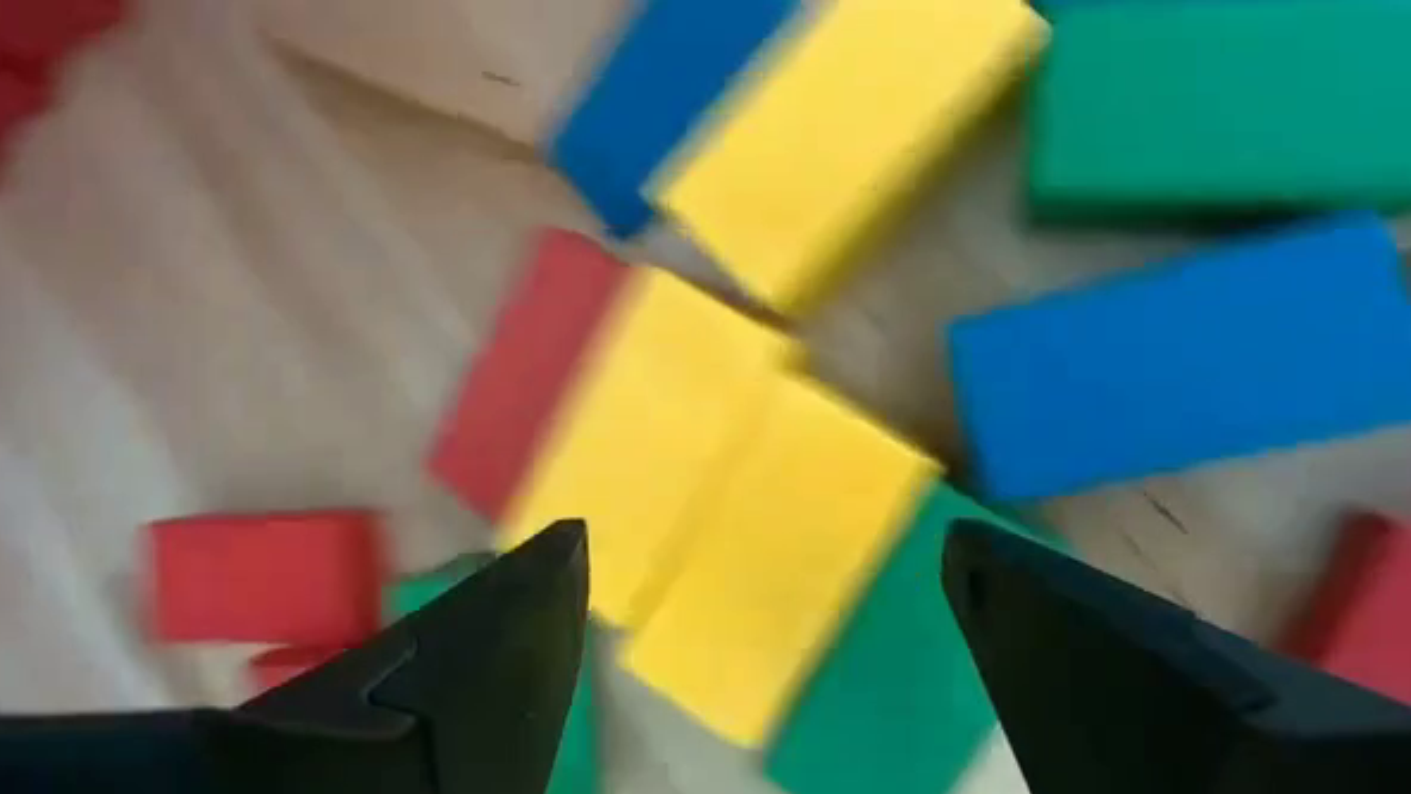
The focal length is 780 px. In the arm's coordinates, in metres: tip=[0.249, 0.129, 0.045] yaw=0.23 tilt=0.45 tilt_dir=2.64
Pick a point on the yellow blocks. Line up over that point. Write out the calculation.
Yellow blocks: pixel (713, 516)
Spot straight below the gripper: (827, 536)
Gap right in the image ~ -0.019 m
Gap up in the image ~ 0.002 m
Image right, in the arm's axes = (cos(yaw), sin(yaw)) = (cos(0.23), sin(0.23)) = (0.974, 0.228)
Image up, in the arm's axes = (-sin(yaw), cos(yaw)) = (-0.228, 0.974)
Move = gap right * image right + gap up * image up = -0.019 * (0.974, 0.228) + 0.002 * (-0.228, 0.974) = (-0.019, -0.002) m
New position = tip + move = (0.249, 0.129) + (-0.019, -0.002) = (0.230, 0.127) m
Length of the move = sqrt((-0.019)**2 + (-0.002)**2) = 0.019 m
Lined up before moving (within 0.02 m)? 0.019 < 0.02, so yes
